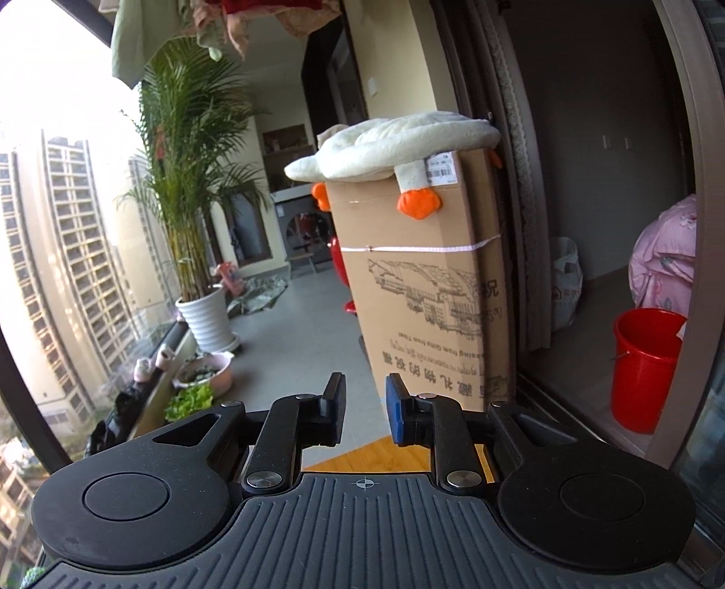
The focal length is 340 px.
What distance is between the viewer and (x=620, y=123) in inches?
61.06

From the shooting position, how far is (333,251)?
2178mm

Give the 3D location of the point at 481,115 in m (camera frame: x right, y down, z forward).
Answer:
(0.394, -0.612, 0.961)

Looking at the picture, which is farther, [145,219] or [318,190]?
[145,219]

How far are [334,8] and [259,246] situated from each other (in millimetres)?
3083

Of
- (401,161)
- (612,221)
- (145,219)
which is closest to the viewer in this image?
(401,161)

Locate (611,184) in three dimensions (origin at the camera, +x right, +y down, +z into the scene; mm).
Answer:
(1587, -733, 1645)

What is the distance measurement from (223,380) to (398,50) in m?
1.706

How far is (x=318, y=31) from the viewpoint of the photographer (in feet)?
7.507

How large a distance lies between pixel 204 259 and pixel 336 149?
1469mm

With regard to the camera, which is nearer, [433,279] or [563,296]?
[433,279]

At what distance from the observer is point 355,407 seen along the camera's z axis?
140.5 centimetres

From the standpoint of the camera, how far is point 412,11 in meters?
0.840

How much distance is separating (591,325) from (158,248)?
2.823 meters

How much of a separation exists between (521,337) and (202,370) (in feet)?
5.162

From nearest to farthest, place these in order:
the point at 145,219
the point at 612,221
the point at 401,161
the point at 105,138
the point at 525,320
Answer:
the point at 401,161 < the point at 525,320 < the point at 105,138 < the point at 612,221 < the point at 145,219

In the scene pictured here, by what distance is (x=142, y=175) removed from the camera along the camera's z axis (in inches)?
73.73

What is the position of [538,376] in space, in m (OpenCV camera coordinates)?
(0.708, 0.312, 1.224)

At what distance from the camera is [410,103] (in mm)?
1128

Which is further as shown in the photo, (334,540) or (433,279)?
(433,279)

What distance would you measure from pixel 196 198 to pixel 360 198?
143.3cm

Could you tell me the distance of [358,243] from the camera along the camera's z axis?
3.175ft

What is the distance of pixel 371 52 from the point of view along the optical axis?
4.276 feet
